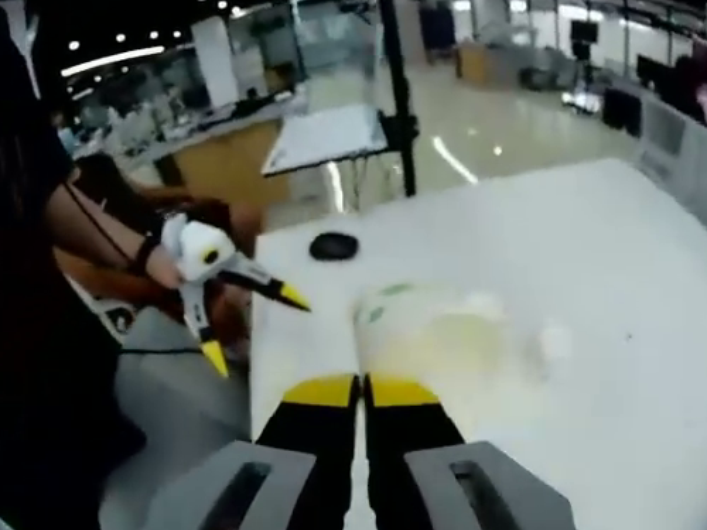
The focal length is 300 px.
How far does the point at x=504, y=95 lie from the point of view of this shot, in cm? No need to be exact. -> 379 cm.
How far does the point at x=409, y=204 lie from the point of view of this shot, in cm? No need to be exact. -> 67 cm.
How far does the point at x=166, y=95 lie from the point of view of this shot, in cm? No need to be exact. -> 446 cm.
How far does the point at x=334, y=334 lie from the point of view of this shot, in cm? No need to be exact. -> 45 cm.
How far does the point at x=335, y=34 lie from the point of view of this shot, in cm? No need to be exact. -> 455 cm.
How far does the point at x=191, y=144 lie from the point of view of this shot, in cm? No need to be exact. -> 164 cm.
